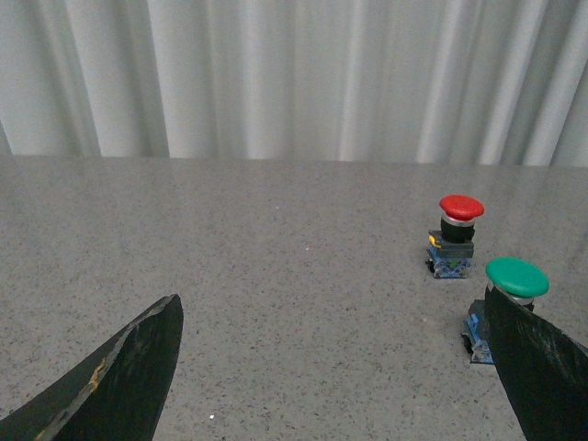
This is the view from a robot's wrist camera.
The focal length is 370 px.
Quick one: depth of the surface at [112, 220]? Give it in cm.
Seen from the camera, the surface at [112, 220] lies at a depth of 45.8 cm.
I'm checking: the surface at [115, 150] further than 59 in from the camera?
nope
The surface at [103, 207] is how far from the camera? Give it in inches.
From the lens, the surface at [103, 207] is about 19.3 in away.
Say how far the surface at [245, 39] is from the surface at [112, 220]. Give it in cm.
In the real scene, the surface at [245, 39] and the surface at [112, 220] are separated by 34.2 cm, point to point.
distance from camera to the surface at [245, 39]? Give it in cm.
The distance from the camera to the surface at [245, 39] is 56.9 cm.
